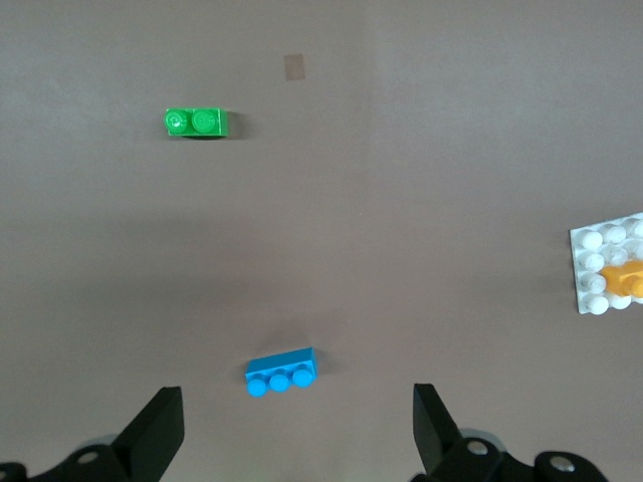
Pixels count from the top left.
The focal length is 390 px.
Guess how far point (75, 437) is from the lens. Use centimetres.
Roughly 59.2 cm.
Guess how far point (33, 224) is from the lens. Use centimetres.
Roughly 51.6 cm.
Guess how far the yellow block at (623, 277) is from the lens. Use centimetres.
Roughly 50.9 cm.
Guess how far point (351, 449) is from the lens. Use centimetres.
Roughly 60.9 cm.
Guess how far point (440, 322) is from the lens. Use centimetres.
Roughly 56.1 cm.
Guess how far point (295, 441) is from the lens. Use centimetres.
Roughly 60.3 cm.
